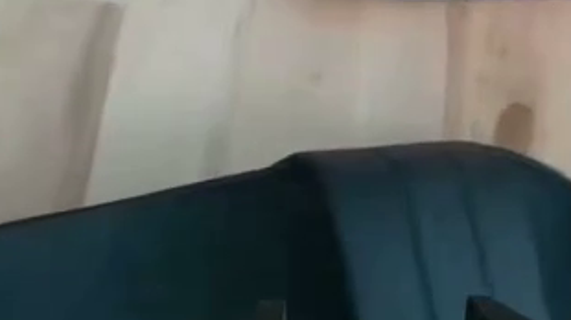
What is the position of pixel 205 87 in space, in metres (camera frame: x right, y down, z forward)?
(-0.028, -0.026, 0.221)

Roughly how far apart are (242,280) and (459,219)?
0.065m

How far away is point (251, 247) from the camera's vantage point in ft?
0.569

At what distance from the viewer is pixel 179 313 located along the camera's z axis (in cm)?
17.5

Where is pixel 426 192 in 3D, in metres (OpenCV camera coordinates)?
(0.039, 0.009, 0.164)

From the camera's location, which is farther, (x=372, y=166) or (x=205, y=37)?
(x=205, y=37)

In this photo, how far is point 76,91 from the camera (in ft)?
0.703

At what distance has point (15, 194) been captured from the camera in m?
0.204

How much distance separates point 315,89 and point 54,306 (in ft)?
0.383

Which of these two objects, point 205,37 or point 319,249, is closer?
point 319,249

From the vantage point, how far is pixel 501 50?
24.0 centimetres

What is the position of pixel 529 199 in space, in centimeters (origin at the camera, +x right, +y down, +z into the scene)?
(7.8, 1.3, 18.5)

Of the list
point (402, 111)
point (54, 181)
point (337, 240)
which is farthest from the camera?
point (402, 111)

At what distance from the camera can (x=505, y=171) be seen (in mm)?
181

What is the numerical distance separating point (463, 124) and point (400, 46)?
0.127 feet

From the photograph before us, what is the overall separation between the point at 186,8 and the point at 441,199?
0.393 ft

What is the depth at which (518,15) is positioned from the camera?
0.245 metres

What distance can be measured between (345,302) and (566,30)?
16.6 cm

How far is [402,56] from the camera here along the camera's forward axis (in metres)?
0.234

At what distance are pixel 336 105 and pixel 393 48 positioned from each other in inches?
1.31

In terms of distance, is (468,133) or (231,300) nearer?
(231,300)

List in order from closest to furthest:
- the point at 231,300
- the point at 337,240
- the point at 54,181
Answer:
1. the point at 337,240
2. the point at 231,300
3. the point at 54,181

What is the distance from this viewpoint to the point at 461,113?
0.232 metres
